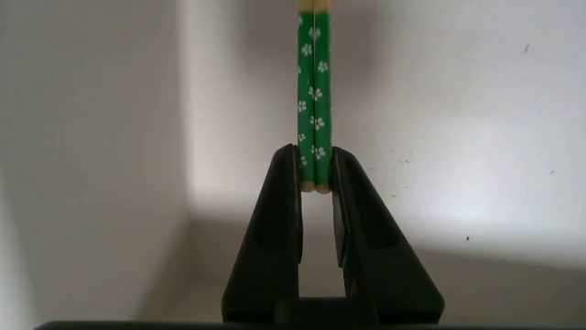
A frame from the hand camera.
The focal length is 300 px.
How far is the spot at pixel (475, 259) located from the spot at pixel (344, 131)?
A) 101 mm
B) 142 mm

B

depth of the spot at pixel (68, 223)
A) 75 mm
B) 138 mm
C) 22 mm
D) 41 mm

B

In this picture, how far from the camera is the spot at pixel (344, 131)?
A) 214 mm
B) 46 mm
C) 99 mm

A

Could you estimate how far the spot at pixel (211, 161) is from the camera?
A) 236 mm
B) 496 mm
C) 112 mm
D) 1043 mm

A

